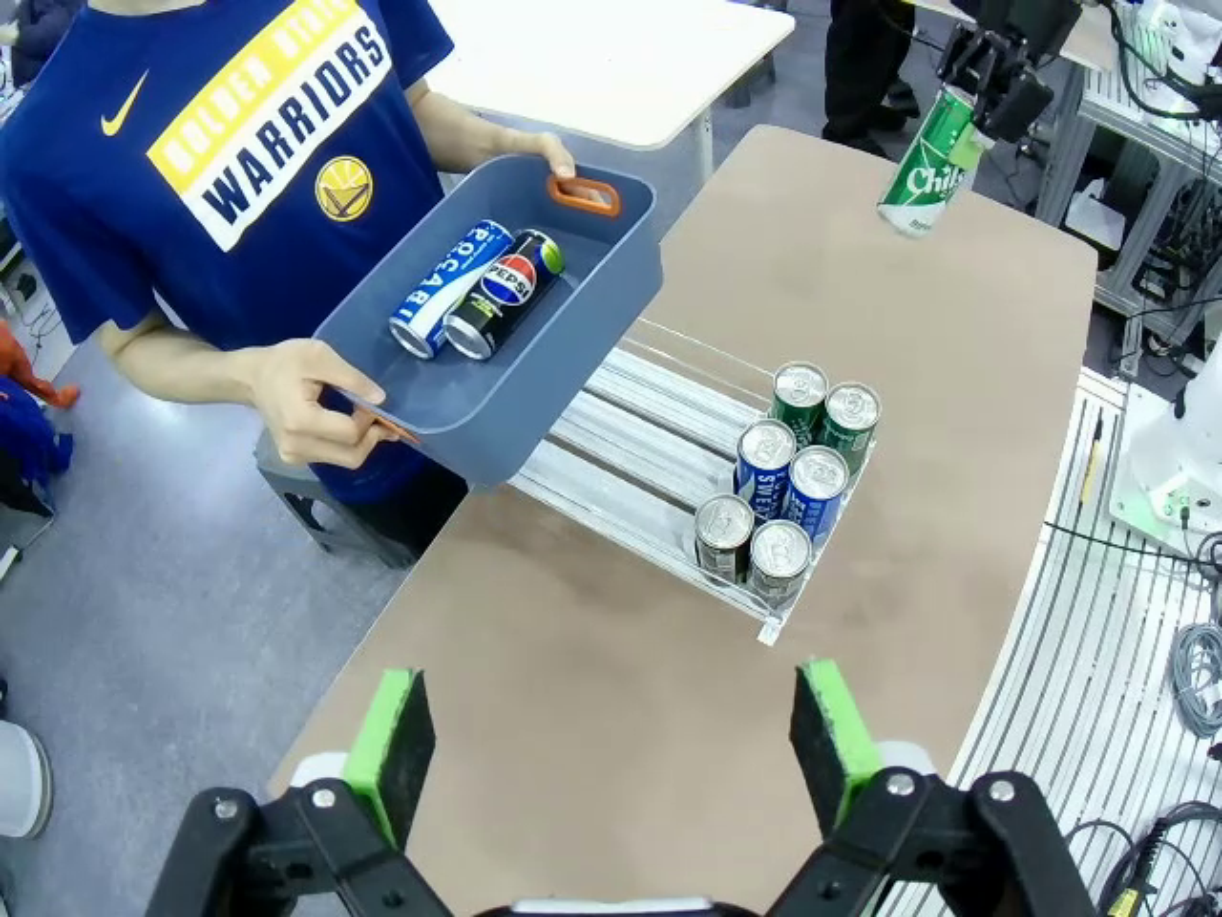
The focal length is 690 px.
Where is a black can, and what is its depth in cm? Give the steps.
Position in the image: (516, 281)
Opposite edges: (483, 276), (525, 312)
Span in pixels = sqrt((525 - 483)^2 + (312 - 276)^2) = 55 px
Physical span: about 4.7 cm
Depth = focal length * physical span / span in pixels = 690 * 4.7 / 55 = 59.0 cm
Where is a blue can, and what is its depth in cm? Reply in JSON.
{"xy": [417, 329], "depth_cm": 55.3}
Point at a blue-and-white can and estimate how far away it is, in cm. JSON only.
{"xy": [816, 472], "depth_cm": 57.6}
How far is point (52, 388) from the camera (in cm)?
215.1
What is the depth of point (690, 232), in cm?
92.1
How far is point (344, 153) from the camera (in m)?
0.565
